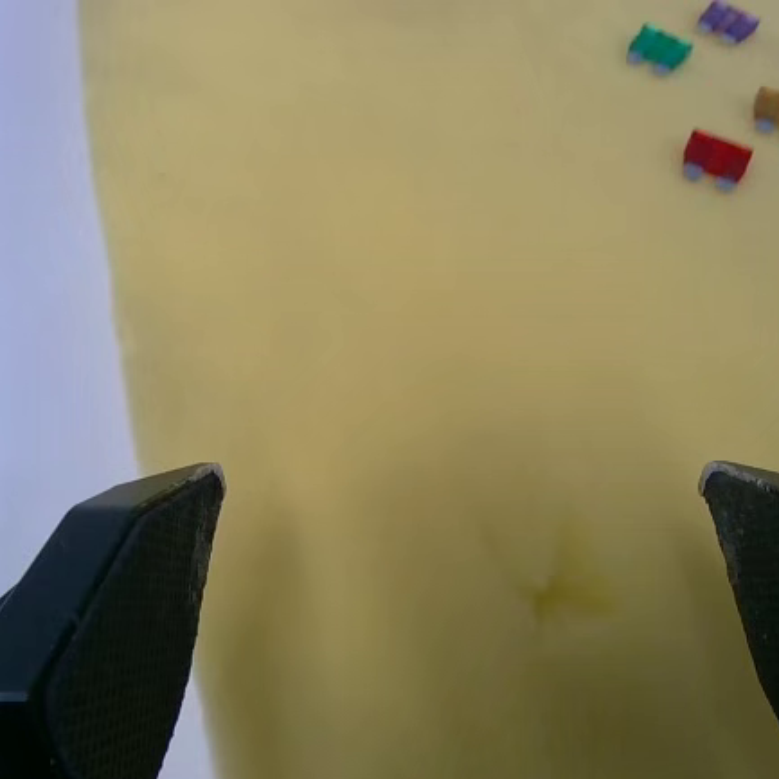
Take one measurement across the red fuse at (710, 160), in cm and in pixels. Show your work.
Physical span ≈ 1.8 cm
Edge pixels: (686, 151), (743, 172)
Span in pixels = sqrt((743 - 686)^2 + (172 - 151)^2) = 61 px
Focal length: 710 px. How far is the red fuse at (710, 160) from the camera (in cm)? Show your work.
Distance = focal length * physical span / span in pixels = 710 * 1.8 / 61 = 21.0 cm
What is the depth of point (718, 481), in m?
0.100
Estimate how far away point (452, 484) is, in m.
0.130
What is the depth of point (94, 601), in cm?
6.3
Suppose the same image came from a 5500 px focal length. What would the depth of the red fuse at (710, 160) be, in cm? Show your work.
Distance = focal length * physical span / span in pixels = 5500 * 1.8 / 61 = 162.3 cm
